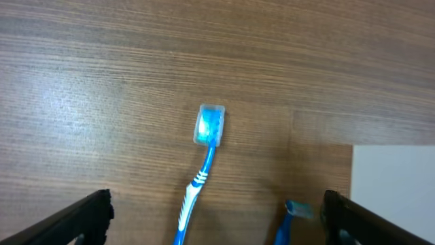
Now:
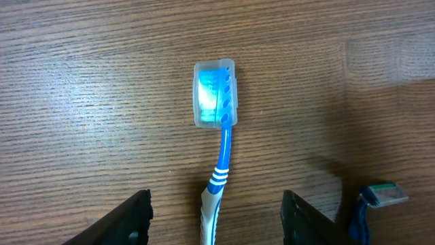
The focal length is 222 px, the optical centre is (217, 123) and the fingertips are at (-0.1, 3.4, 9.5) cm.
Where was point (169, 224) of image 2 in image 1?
[158, 205]
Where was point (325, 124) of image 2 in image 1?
[273, 159]
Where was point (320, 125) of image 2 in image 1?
[270, 159]
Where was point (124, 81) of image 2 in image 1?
[153, 104]
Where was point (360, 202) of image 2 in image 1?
[286, 214]
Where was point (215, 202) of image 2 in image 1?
[194, 194]
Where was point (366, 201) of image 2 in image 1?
[290, 214]
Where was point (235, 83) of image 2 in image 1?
[223, 121]
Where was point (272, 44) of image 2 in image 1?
[249, 103]
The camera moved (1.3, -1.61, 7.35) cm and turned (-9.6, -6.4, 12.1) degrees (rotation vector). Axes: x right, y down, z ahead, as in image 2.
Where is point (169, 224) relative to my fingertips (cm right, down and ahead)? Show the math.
Match in image 1: (158, 205)
Lens distortion: small
Corrected for the turn = (158, 205) rotated by (9.6, 6.4, -12.1) degrees = (199, 171)
Disparity in y = 171 - 224 = -53 px
Pixels from centre = 171 - 123 = 48 px
Depth = (focal length * move down - pixels from centre * move ahead) / disparity = (222 * (-1.61) - 48 * 7.35) / (-53) = (-357.42 - 352.8) / (-53) = -710.22 / (-53) = 13.4 cm
Right of the camera = (x - centre x) * depth / focal length = (169 - 217) * 13.4 / 222 = -2.9 cm
Down from the camera = (y - centre y) * depth / focal length = (224 - 123) * 13.4 / 222 = 6.1 cm
From the fingertips = (right, down, depth) - fingertips = (-2.9, 6.1, 13.4) - (-0.1, 3.4, 9.5) = (-2.8, 2.7, 3.9) cm
Would closing now pinch that exact spot? no
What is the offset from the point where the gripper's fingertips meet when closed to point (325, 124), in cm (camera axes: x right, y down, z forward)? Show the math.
Match in image 1: (273, 159)
Lens distortion: small
Corrected for the turn = (273, 159) rotated by (9.6, 6.4, -12.1) degrees = (302, 107)
Disparity in x = 302 - 325 = -23 px
Pixels from centre = 302 - 217 = 85 px
Depth = (focal length * move right - pixels from centre * move ahead) / disparity = (222 * 1.3 - 85 * 7.35) / (-23) = (288.6 - 624.75) / (-23) = -336.15 / (-23) = 14.6 cm
Right of the camera = (x - centre x) * depth / focal length = (325 - 217) * 14.6 / 222 = 7.1 cm
Down from the camera = (y - centre y) * depth / focal length = (124 - 123) * 14.6 / 222 = 0.1 cm
From the fingertips = (right, down, depth) - fingertips = (7.1, 0.1, 14.6) - (-0.1, 3.4, 9.5) = (7.2, -3.3, 5.1) cm
Would closing now pinch that exact spot? no
